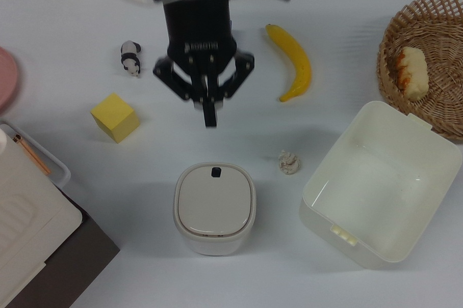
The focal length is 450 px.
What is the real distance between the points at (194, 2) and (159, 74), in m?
0.107
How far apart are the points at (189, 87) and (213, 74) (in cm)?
4.8
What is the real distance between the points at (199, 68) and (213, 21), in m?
0.072
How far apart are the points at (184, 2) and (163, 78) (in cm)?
10.6
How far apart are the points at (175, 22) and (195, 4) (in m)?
0.032
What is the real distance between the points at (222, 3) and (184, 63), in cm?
9.0
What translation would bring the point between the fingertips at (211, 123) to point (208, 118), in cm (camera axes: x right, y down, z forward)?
-0.3, -0.5, -1.4
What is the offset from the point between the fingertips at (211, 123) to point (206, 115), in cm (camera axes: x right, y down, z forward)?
-0.5, -0.9, -1.9
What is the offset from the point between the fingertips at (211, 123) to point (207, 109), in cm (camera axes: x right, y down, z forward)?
-0.4, -1.7, -2.3
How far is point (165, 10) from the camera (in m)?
0.501
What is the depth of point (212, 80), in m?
0.551
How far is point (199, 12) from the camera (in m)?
0.485
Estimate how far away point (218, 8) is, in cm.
49.3
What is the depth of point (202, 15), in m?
0.487
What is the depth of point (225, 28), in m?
0.511
